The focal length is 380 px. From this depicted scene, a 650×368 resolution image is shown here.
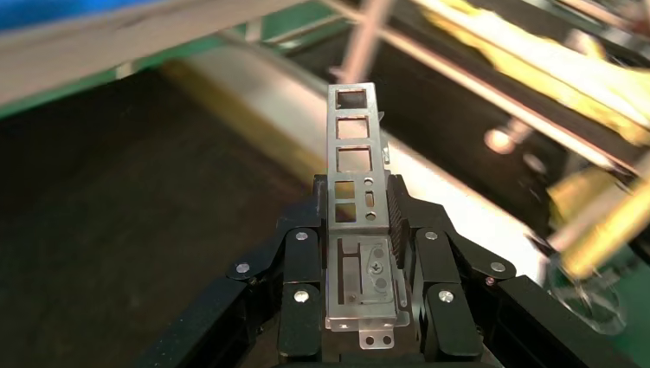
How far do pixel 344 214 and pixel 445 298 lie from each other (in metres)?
0.07

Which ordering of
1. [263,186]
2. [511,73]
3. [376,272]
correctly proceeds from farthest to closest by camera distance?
[511,73]
[263,186]
[376,272]

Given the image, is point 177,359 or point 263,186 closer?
point 177,359

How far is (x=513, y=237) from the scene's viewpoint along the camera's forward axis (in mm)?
522

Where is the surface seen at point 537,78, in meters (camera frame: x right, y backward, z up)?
(0.458, -0.793, 0.227)

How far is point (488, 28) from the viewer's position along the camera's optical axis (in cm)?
79.6

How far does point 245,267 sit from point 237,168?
0.34 metres

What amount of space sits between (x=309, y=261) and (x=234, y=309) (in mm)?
24

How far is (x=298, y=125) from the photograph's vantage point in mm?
514

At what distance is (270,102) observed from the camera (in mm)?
519

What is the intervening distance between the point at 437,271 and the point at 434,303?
1.3 centimetres

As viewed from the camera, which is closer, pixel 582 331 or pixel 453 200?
pixel 582 331

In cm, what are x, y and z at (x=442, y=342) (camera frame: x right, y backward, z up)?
(2.6, -8.0, -3.4)

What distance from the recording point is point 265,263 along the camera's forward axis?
0.359 feet

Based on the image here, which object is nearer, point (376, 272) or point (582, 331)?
point (582, 331)

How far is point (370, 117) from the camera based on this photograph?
0.19 m

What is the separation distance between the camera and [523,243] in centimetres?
52.1

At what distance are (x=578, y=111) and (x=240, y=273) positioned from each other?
35.49 inches

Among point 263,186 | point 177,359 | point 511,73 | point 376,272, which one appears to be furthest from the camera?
point 511,73

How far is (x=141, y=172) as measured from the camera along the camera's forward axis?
1.282 ft

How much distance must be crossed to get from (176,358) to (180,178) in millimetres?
348

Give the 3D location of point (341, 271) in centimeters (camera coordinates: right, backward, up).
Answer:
(0.6, -14.5, -3.4)

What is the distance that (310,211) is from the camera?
0.440ft
